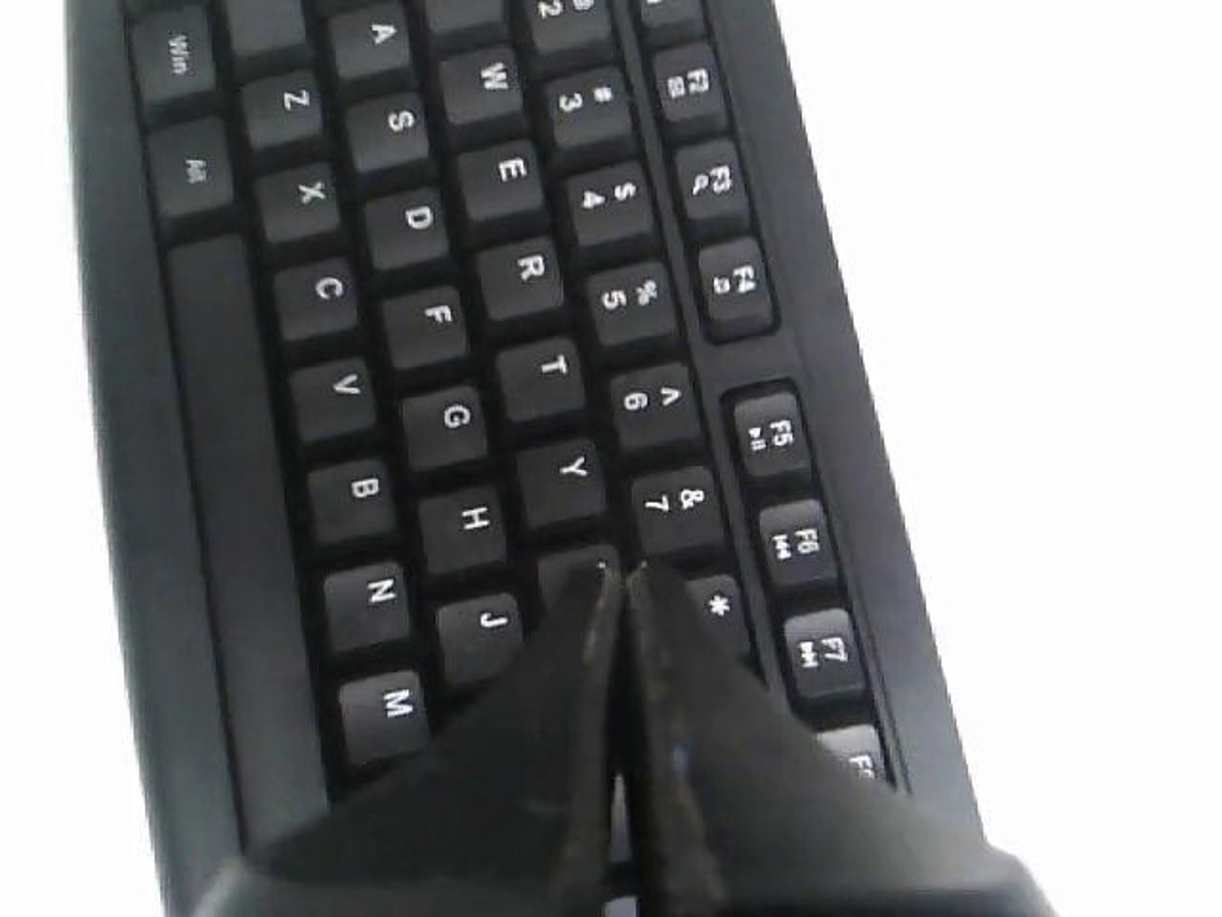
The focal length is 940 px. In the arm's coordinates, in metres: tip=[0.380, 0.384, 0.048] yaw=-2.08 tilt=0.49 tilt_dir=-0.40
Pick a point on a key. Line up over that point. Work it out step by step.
Key: pixel (367, 606)
Where the gripper would land: (628, 646)
Error right in the picture ≈ -0.046 m
Error up in the picture ≈ 0.006 m
Picture right, in the arm's axes = (cos(yaw), sin(yaw)) = (cos(-2.08), sin(-2.08)) = (-0.487, -0.873)
Picture up, in the arm's axes = (-sin(yaw), cos(yaw)) = (0.873, -0.487)
Move = error right * picture right + error up * picture up = -0.046 * (-0.487, -0.873) + 0.006 * (0.873, -0.487) = (0.028, 0.037) m
New position = tip + move = (0.380, 0.384) + (0.028, 0.037) = (0.408, 0.421) m
Distance to move = sqrt(0.028^2 + 0.037^2) = 0.046 m
Already lined up (within 0.02 m)? 0.046 >= 0.02, so no
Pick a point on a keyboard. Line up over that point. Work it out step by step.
Keyboard: pixel (468, 310)
Where the gripper would land: (628, 646)
Error right in the picture ≈ -0.031 m
Error up in the picture ≈ 0.059 m
Picture right, in the arm's axes = (cos(yaw), sin(yaw)) = (cos(-2.08), sin(-2.08)) = (-0.487, -0.873)
Picture up, in the arm's axes = (-sin(yaw), cos(yaw)) = (0.873, -0.487)
Move = error right * picture right + error up * picture up = -0.031 * (-0.487, -0.873) + 0.059 * (0.873, -0.487) = (0.067, -0.002) m
New position = tip + move = (0.380, 0.384) + (0.067, -0.002) = (0.447, 0.382) m
Distance to move = sqrt(0.067^2 + (-0.002)^2) = 0.067 m
Already lined up (within 0.02 m)? 0.067 >= 0.02, so no
